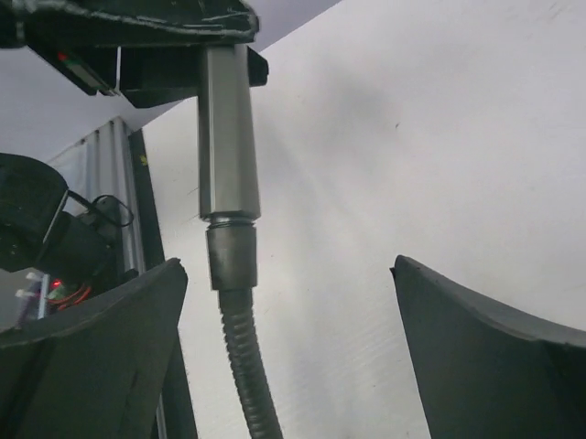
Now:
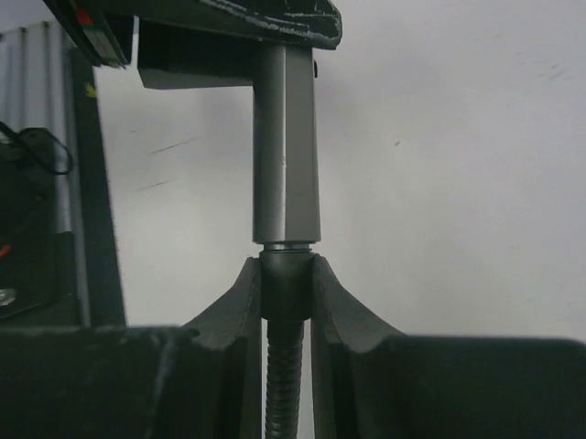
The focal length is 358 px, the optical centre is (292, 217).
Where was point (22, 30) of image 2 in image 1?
[96, 132]
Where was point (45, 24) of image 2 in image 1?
[111, 122]
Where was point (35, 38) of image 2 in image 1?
[104, 135]
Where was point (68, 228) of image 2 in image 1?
[132, 266]
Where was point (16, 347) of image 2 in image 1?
on the gripper
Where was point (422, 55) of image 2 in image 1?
[411, 44]
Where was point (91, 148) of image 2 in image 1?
[146, 203]
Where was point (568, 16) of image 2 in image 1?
out of view
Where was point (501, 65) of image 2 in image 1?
[492, 26]
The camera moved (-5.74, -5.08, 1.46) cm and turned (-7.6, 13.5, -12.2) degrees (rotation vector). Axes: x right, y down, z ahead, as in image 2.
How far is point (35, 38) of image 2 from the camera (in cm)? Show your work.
In image 1: (104, 135)
Lens distortion: small
Corrected for the turn = (104, 135) rotated by (7.6, -13.5, 12.2) degrees = (-1, 6)
Disparity in x = -1 - 35 = -36 px
Pixels from centre = -1 - 292 = -293 px
Depth = (focal length * move right - pixels from centre * move ahead) / disparity = (358 * (-5.74) - (-293) * 1.46) / (-36) = (-2054.92 - (-427.78)) / (-36) = -1627.14 / (-36) = 45.2 cm
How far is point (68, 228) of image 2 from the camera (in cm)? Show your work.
In image 1: (132, 266)
Lens distortion: small
Corrected for the turn = (132, 266) rotated by (7.6, -13.5, 12.2) degrees = (15, 172)
Disparity in y = 172 - 228 = -56 px
Pixels from centre = 172 - 217 = -45 px
Depth = (focal length * move down - pixels from centre * move ahead) / disparity = (358 * (-5.08) - (-45) * 1.46) / (-56) = (-1818.64 - (-65.7)) / (-56) = -1752.94 / (-56) = 31.3 cm
